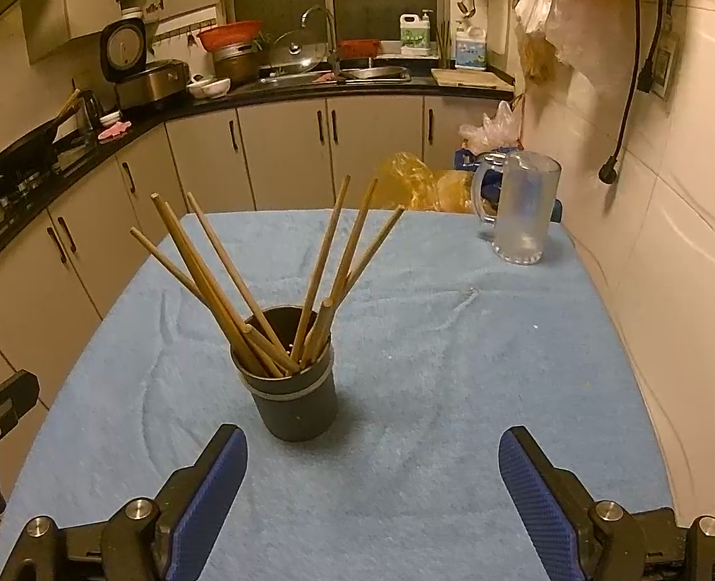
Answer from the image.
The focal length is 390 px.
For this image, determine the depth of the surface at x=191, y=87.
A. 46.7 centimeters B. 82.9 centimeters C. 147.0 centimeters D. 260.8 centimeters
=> C.
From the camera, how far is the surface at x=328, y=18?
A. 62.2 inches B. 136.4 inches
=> A.
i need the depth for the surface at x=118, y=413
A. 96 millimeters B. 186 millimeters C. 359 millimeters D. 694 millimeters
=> C.
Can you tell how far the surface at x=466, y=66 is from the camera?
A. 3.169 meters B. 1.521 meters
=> B.
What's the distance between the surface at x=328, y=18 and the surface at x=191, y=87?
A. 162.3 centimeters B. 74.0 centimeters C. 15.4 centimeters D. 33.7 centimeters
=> B.
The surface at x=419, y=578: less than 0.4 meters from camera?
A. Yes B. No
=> A.
